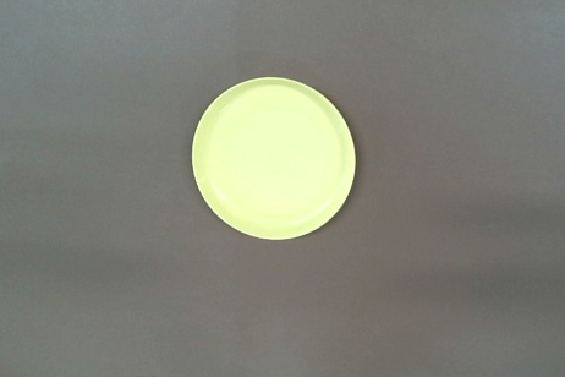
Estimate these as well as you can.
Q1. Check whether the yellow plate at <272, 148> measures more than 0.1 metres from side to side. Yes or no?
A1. Yes

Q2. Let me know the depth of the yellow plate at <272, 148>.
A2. 54.7 centimetres

